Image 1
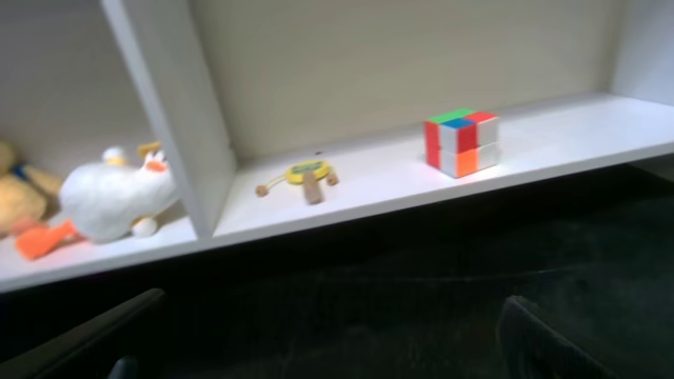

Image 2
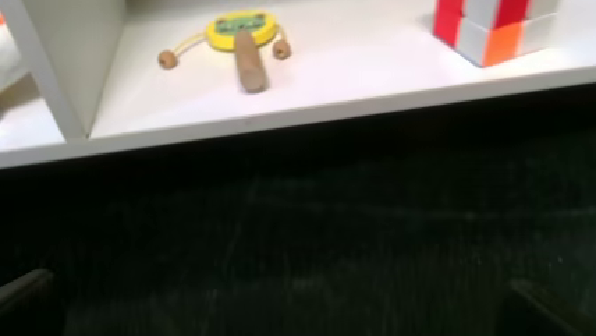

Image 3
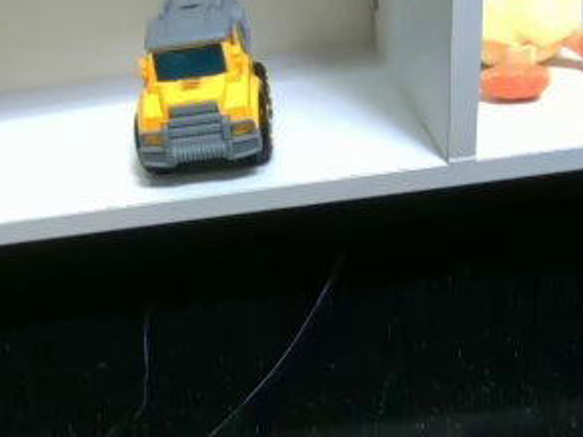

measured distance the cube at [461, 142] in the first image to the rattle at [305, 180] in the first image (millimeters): 155
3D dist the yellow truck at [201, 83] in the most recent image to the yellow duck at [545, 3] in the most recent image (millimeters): 190
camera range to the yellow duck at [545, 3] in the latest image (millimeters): 352
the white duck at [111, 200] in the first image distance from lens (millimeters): 313
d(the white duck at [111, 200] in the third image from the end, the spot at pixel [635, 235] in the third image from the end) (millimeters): 502
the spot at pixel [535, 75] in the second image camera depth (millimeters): 265
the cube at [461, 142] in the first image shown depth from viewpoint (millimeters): 307
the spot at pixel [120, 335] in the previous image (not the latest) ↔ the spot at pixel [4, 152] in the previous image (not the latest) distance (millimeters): 123
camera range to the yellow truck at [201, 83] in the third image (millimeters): 287
